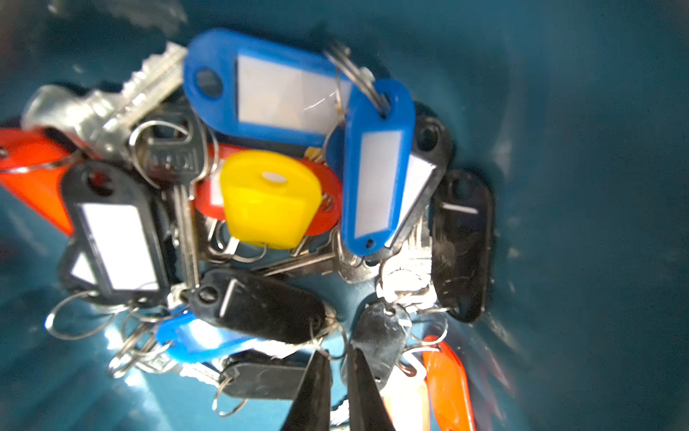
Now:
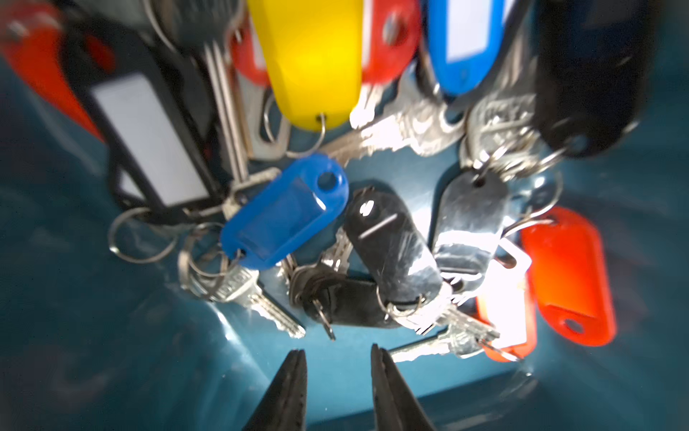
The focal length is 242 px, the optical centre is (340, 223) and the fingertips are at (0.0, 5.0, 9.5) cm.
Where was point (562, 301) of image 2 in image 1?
[445, 413]
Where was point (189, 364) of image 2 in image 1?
[103, 429]
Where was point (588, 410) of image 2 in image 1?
out of view
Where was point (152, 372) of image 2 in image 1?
out of view
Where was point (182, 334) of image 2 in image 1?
[98, 404]
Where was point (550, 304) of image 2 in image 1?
[439, 412]
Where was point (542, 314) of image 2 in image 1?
[435, 417]
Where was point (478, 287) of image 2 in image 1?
[381, 389]
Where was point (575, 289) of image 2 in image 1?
[453, 406]
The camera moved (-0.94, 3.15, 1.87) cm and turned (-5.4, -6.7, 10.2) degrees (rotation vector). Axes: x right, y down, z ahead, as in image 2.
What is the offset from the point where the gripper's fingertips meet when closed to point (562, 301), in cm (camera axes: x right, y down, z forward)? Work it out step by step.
In image 1: (445, 413)
Lens distortion: small, but non-square pixels can throw off triangulation
Depth by eye ≈ 8.6 cm
Right of the camera ≈ 7.9 cm
Down from the camera ≈ 2.6 cm
Offset = (right, down, depth) − fingertips = (7.9, 2.6, 8.6) − (0.0, 5.0, 9.5) = (7.9, -2.4, -0.9) cm
Between the fingers? no
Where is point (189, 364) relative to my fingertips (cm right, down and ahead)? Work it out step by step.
In image 1: (103, 429)
Lens distortion: small
Corrected for the turn = (103, 429) rotated by (5.4, 6.7, -10.2) degrees = (198, 407)
Parallax in y = 407 − 364 = 43 px
Pixels from centre = 407 − 223 = 184 px
Depth = (focal length × move down − pixels from centre × move ahead) ÷ parallax = (242 × 3.15 − 184 × 1.87) ÷ 43 = (762.3 − 344.08) ÷ 43 = 418.22 ÷ 43 = 9.7 cm
Right of the camera ≈ -6.1 cm
Down from the camera ≈ 5.2 cm
Offset = (right, down, depth) − fingertips = (-6.1, 5.2, 9.7) − (0.0, 5.0, 9.5) = (-6.1, 0.2, 0.2) cm
Between the fingers? no
